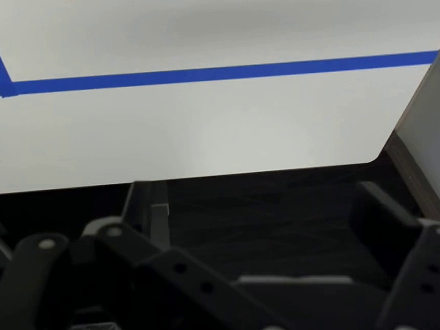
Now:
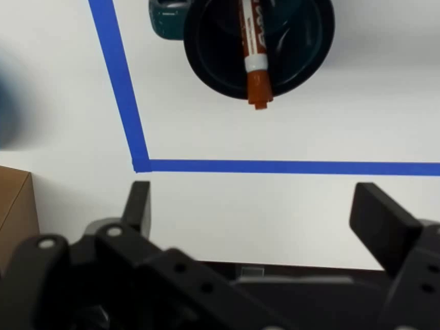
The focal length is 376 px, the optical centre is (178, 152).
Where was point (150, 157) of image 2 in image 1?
[12, 79]
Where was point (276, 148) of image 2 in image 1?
[127, 60]
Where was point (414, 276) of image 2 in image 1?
on the gripper
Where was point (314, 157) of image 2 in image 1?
[162, 66]
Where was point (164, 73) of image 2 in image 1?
out of view
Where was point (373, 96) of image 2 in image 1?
[194, 1]
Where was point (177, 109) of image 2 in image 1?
[25, 24]
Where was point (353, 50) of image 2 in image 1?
out of view
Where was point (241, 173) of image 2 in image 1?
[103, 88]
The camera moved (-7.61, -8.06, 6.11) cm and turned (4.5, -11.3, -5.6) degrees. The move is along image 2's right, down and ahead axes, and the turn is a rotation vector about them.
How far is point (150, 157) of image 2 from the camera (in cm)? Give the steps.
Same point in image 1: (12, 79)
Lens distortion: small
With the camera's turn undone = (12, 79) rotated by (-4.5, 11.3, 5.6) degrees = (102, 102)
Shift in y = 102 − 157 = -55 px
Pixels from centre = 102 − 152 = -50 px
Depth = (focal length × move down − pixels from centre × move ahead) / shift = (376 × (-8.06) − (-50) × 6.11) / (-55) = (-3030.56 − (-305.5)) / (-55) = -2725.06 / (-55) = 49.5 cm
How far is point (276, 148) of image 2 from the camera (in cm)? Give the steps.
Same point in image 1: (127, 60)
Lens distortion: small
With the camera's turn undone = (127, 60) rotated by (-4.5, 11.3, 5.6) degrees = (209, 90)
Shift in x = 209 − 276 = -67 px
Pixels from centre = 209 − 178 = 31 px
Depth = (focal length × move right − pixels from centre × move ahead) / shift = (376 × (-7.61) − 31 × 6.11) / (-67) = (-2861.36 − 189.41) / (-67) = -3050.77 / (-67) = 45.5 cm
